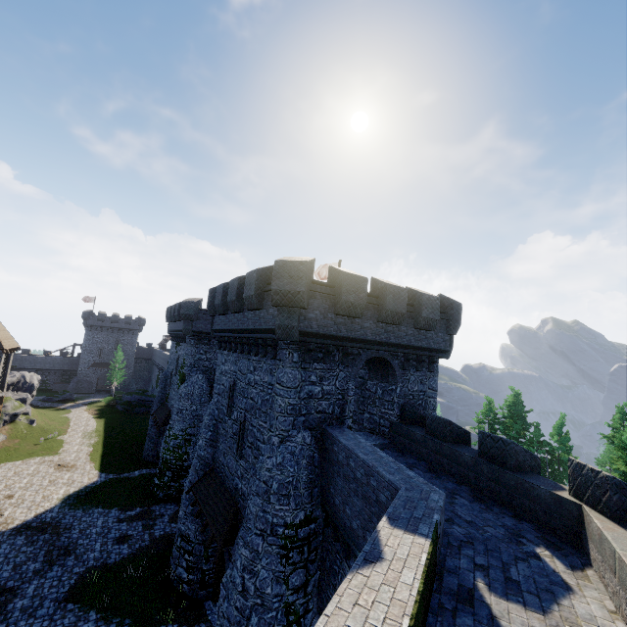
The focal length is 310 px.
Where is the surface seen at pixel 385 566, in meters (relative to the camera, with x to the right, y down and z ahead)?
(1.10, 3.86, 4.78)

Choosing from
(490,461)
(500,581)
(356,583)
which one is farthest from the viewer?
(490,461)

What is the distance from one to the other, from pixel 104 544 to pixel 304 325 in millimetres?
20810

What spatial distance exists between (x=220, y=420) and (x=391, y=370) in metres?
10.2

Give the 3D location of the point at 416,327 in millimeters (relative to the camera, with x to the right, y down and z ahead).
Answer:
(5213, 717, 15812)

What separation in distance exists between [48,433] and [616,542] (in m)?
51.0

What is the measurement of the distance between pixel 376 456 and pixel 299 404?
3.90 metres

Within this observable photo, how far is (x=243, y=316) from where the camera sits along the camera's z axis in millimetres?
16109

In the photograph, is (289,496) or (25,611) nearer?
(289,496)

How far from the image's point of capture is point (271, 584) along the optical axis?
10.9 m

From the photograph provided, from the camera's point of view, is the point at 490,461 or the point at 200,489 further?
the point at 200,489

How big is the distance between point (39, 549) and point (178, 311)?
1897cm

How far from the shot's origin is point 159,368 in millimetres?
64562

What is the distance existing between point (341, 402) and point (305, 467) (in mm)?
3131

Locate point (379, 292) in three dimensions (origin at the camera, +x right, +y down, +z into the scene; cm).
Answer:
(313, -100, 1484)

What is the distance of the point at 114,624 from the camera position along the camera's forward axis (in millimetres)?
14703

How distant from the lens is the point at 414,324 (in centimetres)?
1594

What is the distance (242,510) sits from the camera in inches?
552

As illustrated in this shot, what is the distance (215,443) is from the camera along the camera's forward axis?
60.5 ft

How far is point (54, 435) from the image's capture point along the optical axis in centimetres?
3741

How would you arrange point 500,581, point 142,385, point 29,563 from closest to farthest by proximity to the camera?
point 500,581
point 29,563
point 142,385

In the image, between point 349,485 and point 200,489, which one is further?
point 200,489

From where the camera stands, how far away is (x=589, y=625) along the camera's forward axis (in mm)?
5340
